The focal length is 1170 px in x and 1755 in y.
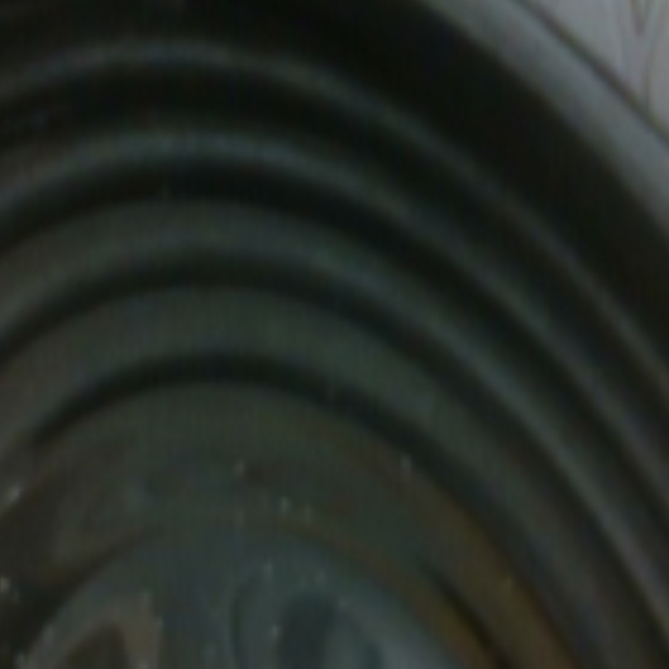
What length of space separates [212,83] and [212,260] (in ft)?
0.051

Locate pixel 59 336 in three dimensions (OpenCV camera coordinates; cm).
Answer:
(-2.7, 0.0, 11.3)

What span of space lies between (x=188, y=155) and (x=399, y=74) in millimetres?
25

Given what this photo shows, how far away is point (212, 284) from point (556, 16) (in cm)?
3.6

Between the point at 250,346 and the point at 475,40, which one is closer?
the point at 475,40

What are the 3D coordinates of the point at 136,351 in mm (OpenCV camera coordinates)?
(-19, 1, 112)

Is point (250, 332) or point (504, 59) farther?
point (250, 332)

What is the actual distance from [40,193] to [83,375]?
1.5 centimetres

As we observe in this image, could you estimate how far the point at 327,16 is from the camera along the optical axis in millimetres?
80

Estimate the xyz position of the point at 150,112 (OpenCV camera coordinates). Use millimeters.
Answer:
(-15, -12, 98)

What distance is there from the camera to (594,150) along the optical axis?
0.228ft

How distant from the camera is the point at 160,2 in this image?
0.288ft

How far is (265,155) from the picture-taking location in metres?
0.096

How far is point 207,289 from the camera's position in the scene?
10.8 cm

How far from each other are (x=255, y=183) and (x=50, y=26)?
19mm

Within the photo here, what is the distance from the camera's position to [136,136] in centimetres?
10.0

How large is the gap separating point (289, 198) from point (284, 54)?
1.3 centimetres

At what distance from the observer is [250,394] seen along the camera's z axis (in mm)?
111

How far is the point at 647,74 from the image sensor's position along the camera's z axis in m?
0.109

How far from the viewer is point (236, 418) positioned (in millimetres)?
112
